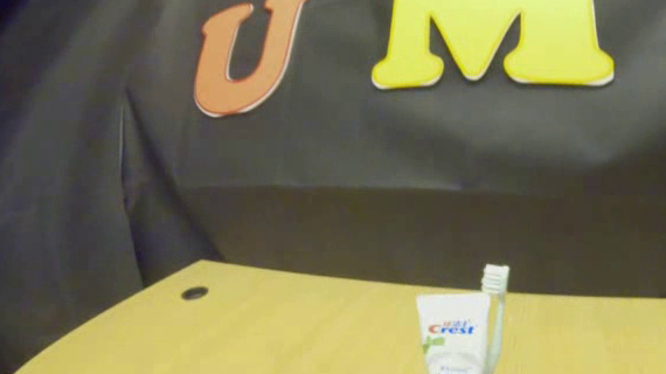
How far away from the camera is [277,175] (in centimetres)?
65.5

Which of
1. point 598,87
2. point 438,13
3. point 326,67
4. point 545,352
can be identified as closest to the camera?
point 545,352

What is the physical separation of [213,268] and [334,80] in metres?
0.499

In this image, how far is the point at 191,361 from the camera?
429 millimetres

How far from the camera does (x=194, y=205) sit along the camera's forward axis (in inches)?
31.15

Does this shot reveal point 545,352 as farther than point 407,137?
No

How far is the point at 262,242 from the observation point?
0.711m

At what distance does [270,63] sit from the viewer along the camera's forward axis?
26.45 inches

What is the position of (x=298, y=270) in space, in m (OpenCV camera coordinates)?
(-0.069, 0.168, 0.683)

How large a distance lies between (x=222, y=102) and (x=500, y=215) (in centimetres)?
58.7

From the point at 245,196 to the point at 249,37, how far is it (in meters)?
0.358

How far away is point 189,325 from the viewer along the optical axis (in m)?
0.534

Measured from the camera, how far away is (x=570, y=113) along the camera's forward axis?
0.409 meters

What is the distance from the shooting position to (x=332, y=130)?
0.599 m

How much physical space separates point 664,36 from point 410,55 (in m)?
0.364

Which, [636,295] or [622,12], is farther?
[636,295]

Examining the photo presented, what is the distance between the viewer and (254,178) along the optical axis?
68.4 centimetres

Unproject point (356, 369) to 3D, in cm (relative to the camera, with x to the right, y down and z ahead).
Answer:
(1.2, 22.4, 37.1)

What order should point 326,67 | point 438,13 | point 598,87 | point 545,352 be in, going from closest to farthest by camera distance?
point 545,352 → point 598,87 → point 438,13 → point 326,67

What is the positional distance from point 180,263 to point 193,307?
0.286 metres

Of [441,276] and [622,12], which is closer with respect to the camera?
[622,12]

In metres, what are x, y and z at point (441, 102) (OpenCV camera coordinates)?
(0.143, -0.139, 0.509)

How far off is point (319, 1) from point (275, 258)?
21.24 inches
